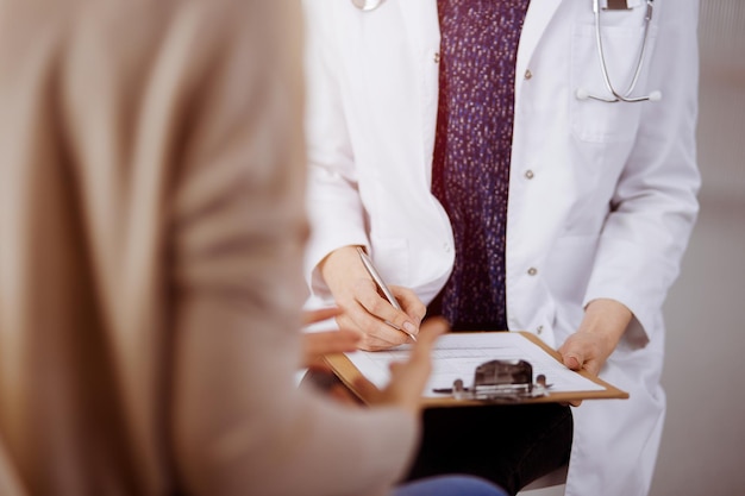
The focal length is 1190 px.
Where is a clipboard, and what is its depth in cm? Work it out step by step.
Pixel: (474, 357)
Endpoints: (324, 359), (626, 393)
Apparent size = √((626 - 324)² + (393 - 359)²) = 304 px
Real size ≈ 28.3 cm
Depth = focal length × real size / apparent size = 1190 × 28.3 / 304 = 110.8 cm
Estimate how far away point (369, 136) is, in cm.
131.2
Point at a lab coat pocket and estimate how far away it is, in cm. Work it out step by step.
Pixel: (595, 85)
Endpoints: (600, 142), (612, 25)
Apparent size = √((612 - 600)² + (142 - 25)²) = 118 px
Real size ≈ 12.8 cm
Depth = focal length × real size / apparent size = 1190 × 12.8 / 118 = 129.1 cm
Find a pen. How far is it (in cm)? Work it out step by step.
Pixel: (381, 287)
Endpoints: (358, 246), (413, 340)
Apparent size = √((413 - 358)² + (340 - 246)²) = 109 px
Real size ≈ 11.3 cm
Depth = focal length × real size / apparent size = 1190 × 11.3 / 109 = 123.4 cm
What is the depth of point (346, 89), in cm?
131.8
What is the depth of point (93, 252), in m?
0.711
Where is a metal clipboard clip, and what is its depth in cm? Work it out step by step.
Pixel: (500, 383)
Endpoints: (433, 389), (545, 378)
Apparent size = √((545 - 433)² + (389 - 378)²) = 113 px
Real size ≈ 9.3 cm
Depth = focal length × real size / apparent size = 1190 × 9.3 / 113 = 97.9 cm
